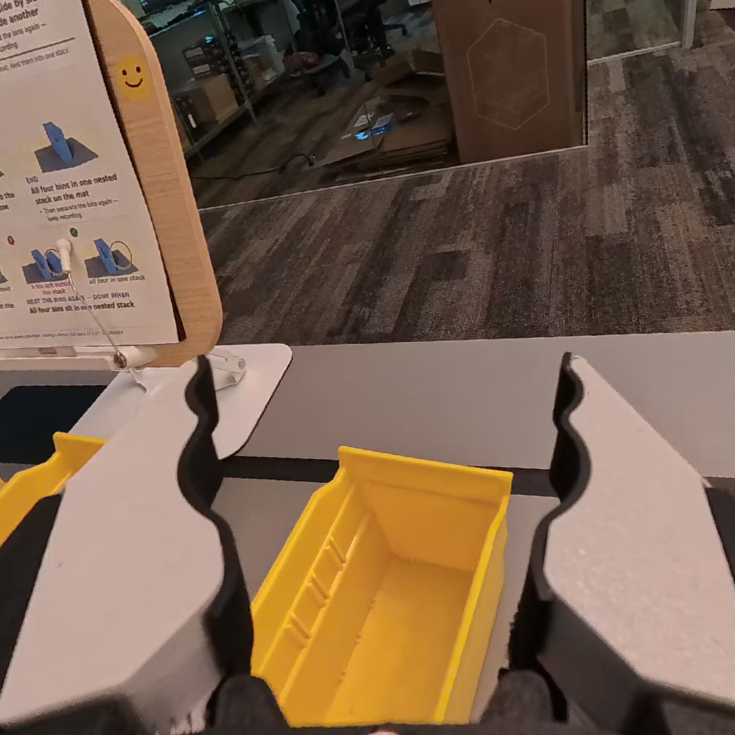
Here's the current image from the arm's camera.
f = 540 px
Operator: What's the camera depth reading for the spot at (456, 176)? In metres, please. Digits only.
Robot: 2.62
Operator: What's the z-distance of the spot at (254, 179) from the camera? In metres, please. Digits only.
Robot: 3.48
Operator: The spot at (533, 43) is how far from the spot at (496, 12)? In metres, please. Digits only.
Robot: 0.19
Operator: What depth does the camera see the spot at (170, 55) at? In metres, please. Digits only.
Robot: 4.37
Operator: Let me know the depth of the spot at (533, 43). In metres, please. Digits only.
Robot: 2.27
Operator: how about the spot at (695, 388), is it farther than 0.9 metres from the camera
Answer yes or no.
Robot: No
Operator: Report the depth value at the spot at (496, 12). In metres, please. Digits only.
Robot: 2.24
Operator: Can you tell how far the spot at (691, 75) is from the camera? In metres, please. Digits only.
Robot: 2.74
